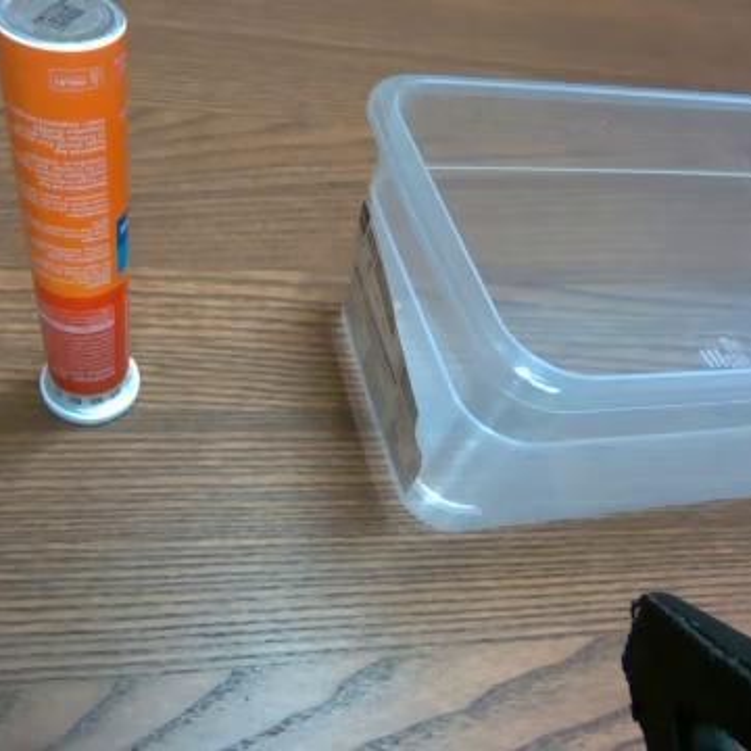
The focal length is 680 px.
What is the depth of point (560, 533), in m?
0.245
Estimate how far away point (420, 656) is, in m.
0.210
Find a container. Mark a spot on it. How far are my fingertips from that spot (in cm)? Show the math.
Where the fingertips would meet: pixel (294, 617), depth ≈ 9.5 cm
Container: pixel (653, 305), depth ≈ 33.0 cm
Ahead = object depth - fingertip depth = 33.0 - 9.5 = 23.5 cm
Right of the fingertips ≈ 17.4 cm
Down from the fingertips ≈ -6.9 cm
Total distance = sqrt(ahead^2 + right^2 + down^2) = sqrt(23.5^2 + 17.4^2 + (-6.9)^2) = 30.0 cm
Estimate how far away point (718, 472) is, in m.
0.239
